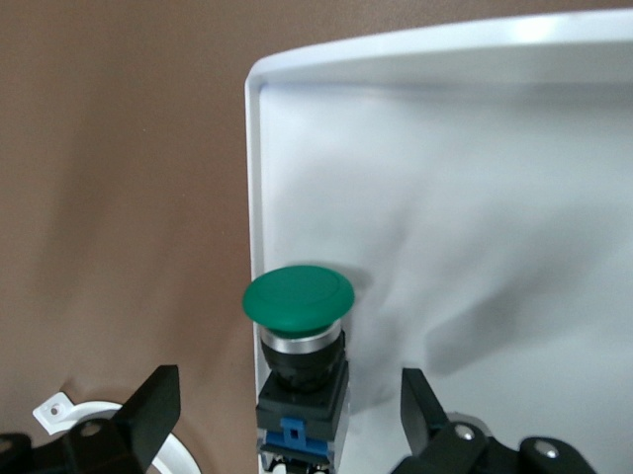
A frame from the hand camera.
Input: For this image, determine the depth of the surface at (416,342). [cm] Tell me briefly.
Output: The camera is 18.5 cm from the surface at (416,342).
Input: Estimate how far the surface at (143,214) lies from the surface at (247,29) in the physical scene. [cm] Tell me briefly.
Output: Around 13.8 cm.
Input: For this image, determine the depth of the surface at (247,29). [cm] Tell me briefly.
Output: Its depth is about 20.8 cm.
